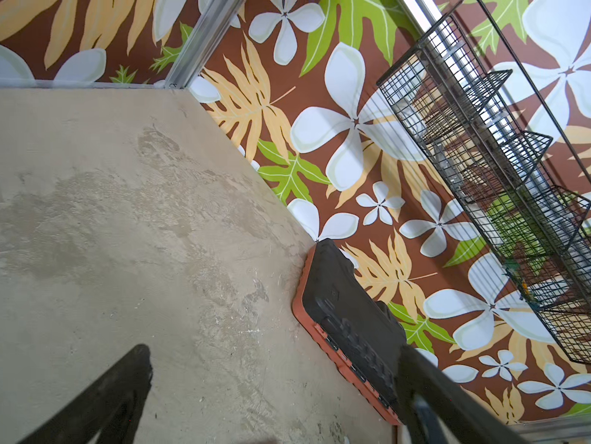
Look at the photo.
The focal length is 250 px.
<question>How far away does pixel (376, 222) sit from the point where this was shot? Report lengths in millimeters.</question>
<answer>593</answer>
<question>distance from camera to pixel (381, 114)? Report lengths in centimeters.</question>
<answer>50.4</answer>
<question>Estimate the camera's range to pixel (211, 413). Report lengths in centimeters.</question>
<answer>23.0</answer>
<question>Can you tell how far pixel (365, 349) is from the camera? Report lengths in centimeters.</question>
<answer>39.2</answer>
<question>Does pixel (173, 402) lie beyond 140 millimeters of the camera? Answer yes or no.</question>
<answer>Yes</answer>
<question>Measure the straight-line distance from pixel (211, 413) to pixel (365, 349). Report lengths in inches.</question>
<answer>9.6</answer>
